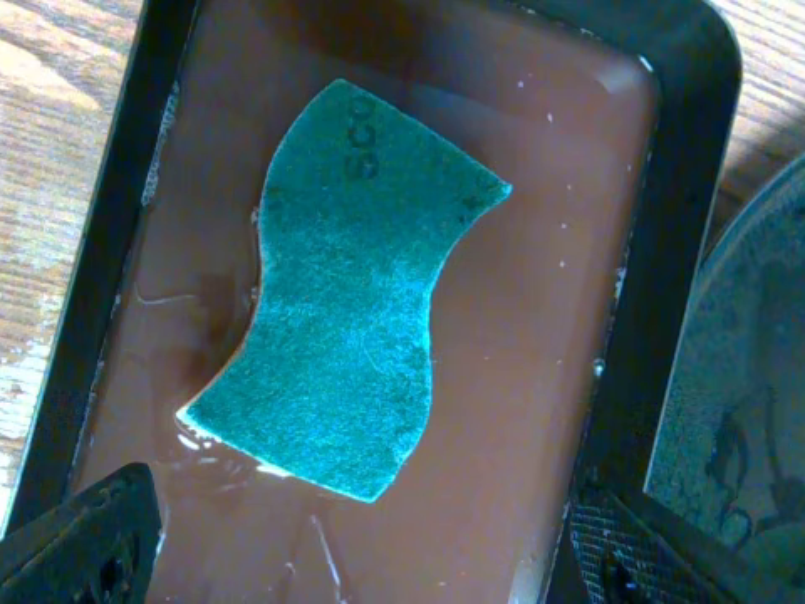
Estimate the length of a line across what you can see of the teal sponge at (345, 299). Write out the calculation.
Real size ~ 11.6 cm
Opposite edges: (282, 474), (412, 118)
Size in pixels = sqrt((412 - 282)**2 + (474 - 118)**2) = 379 px
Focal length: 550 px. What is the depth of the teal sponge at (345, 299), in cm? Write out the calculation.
Distance = focal length * real size / size in pixels = 550 * 11.6 / 379 = 16.8 cm
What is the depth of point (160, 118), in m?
0.169
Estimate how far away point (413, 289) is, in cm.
17.6
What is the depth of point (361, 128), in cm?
16.5
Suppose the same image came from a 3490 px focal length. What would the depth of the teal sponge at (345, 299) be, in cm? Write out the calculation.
Distance = focal length * real size / size in pixels = 3490 * 11.6 / 379 = 106.8 cm
